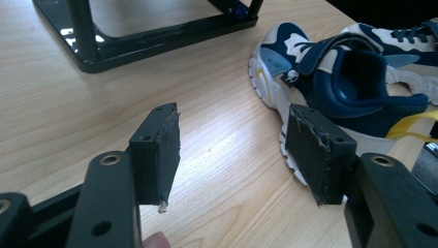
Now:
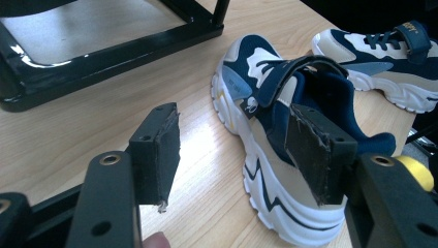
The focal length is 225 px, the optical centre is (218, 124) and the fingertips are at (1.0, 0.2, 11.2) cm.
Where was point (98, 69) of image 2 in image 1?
[153, 45]
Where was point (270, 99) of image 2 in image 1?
[312, 68]
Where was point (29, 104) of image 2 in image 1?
[101, 68]
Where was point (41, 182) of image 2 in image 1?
[112, 130]
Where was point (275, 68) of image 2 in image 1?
[313, 46]
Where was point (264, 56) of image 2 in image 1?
[300, 40]
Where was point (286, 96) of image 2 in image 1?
[327, 64]
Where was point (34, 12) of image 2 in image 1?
out of view
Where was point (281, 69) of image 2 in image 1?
[321, 44]
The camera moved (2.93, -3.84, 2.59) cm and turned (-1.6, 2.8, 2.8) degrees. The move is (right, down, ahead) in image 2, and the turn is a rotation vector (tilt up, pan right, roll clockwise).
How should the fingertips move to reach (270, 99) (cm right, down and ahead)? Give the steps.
In image 1: (312, 68)
Lens distortion: small
Corrected for the turn = (312, 68) rotated by (1.6, -2.8, -2.8) degrees = (297, 58)
Disparity in y = 58 - 99 = -41 px
Pixels from centre = 58 - 124 = -66 px
Depth = (focal length · move down - pixels from centre · move ahead) / disparity = (225 · (-3.84) - (-66) · 2.59) / (-41) = (-864 - (-170.94)) / (-41) = -693.06 / (-41) = 16.9 cm
Right of the camera = (x - centre x) · depth / focal length = (270 - 218) · 16.9 / 225 = 3.9 cm
Down from the camera = (y - centre y) · depth / focal length = (99 - 124) · 16.9 / 225 = -1.9 cm
From the fingertips = (right, down, depth) - fingertips = (3.9, -1.9, 16.9) - (1.0, 0.2, 11.2) = (2.9, -2.1, 5.7) cm
Between the fingers? no
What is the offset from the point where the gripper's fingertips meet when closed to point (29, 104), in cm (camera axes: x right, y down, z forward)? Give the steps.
In image 1: (101, 68)
Lens distortion: small
Corrected for the turn = (101, 68) rotated by (1.6, -2.8, -2.8) degrees = (83, 66)
Disparity in x = 83 - 29 = 54 px
Pixels from centre = 83 - 218 = -135 px
Depth = (focal length · move right - pixels from centre · move ahead) / disparity = (225 · 2.93 - (-135) · 2.59) / 54 = (659.25 - (-349.65)) / 54 = 1008.9 / 54 = 18.7 cm
Right of the camera ≈ -15.9 cm
Down from the camera ≈ -1.6 cm
From the fingertips = (right, down, depth) - fingertips = (-15.9, -1.6, 18.7) - (1.0, 0.2, 11.2) = (-16.9, -1.8, 7.5) cm
Between the fingers? no
